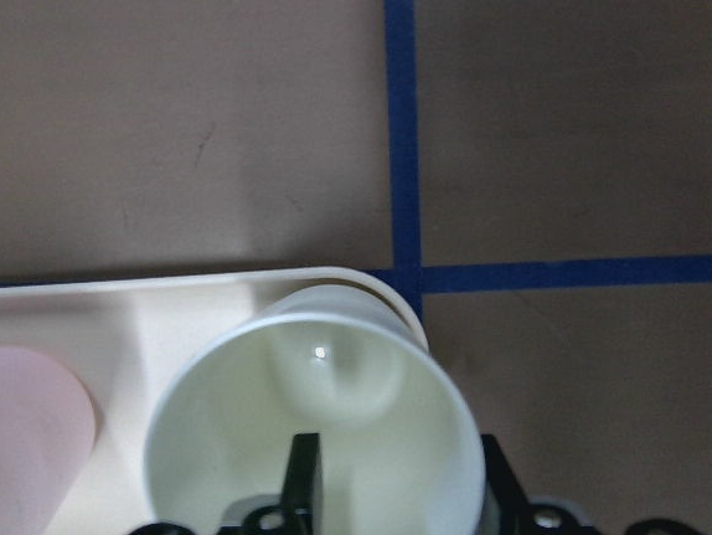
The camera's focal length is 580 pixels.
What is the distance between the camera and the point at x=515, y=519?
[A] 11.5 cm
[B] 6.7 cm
[A]

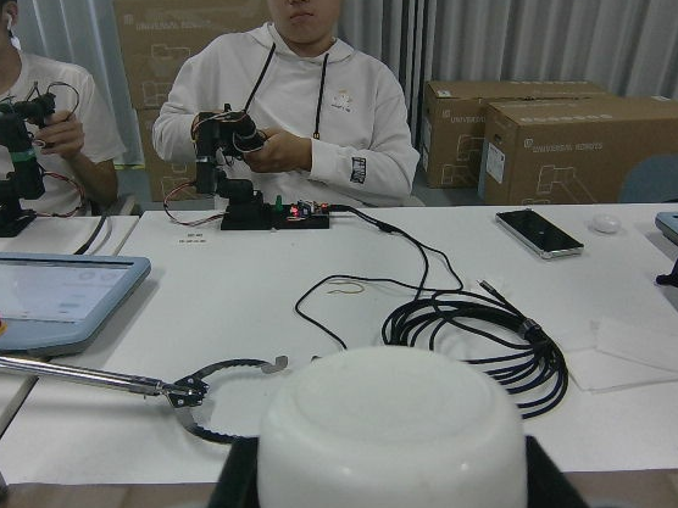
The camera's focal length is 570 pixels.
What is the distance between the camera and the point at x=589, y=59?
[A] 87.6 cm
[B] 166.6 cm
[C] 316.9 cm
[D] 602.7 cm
[C]

